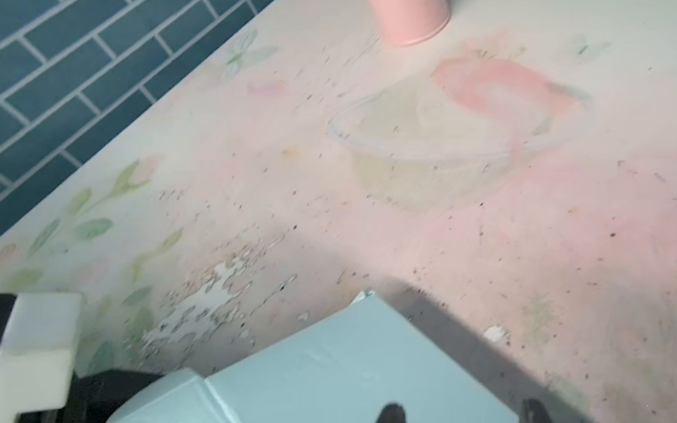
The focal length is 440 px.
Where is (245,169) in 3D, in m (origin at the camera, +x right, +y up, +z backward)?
(-0.091, 0.043, -0.508)

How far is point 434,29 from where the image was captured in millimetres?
506

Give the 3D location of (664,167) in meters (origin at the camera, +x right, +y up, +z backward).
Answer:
(0.245, 0.030, -0.284)

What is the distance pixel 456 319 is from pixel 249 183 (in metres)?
0.270

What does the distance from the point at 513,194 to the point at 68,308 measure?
27.6 centimetres

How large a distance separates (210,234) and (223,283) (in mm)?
63

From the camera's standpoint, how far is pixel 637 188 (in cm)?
28.6

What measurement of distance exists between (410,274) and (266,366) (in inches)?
5.12

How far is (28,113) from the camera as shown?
66.7cm

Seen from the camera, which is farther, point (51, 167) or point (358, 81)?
point (51, 167)

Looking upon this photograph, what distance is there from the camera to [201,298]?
1.394ft

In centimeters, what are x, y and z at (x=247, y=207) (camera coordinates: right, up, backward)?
(-8.2, 0.5, -47.0)

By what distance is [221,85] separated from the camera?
2.118 ft

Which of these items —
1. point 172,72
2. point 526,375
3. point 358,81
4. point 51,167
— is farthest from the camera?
point 172,72

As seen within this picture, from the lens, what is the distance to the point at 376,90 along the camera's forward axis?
1.615ft

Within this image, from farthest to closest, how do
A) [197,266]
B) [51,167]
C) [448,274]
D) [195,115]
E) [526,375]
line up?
[51,167], [195,115], [197,266], [448,274], [526,375]

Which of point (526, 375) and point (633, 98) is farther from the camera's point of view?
point (633, 98)

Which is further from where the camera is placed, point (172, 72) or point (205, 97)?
point (172, 72)

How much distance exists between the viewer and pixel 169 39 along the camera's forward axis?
29.29 inches

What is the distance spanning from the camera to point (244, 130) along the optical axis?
55.7 centimetres

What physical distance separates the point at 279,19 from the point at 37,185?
0.376 meters

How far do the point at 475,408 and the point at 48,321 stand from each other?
0.600 feet

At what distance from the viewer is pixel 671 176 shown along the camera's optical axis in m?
0.278
